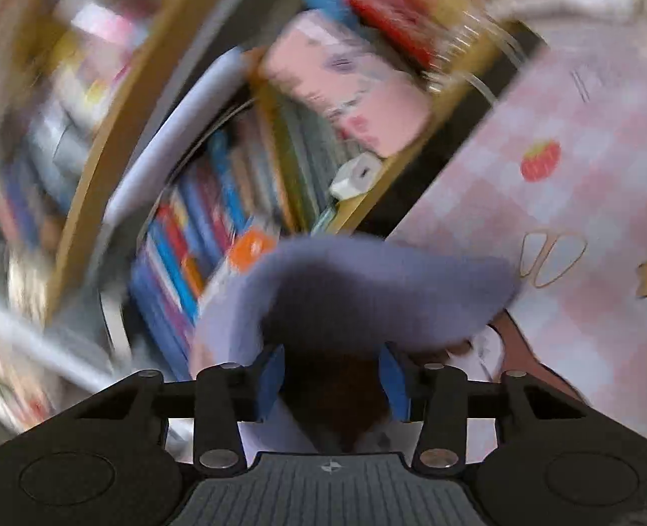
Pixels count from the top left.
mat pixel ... x=616, y=203
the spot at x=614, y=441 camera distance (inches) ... 1.9
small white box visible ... yes
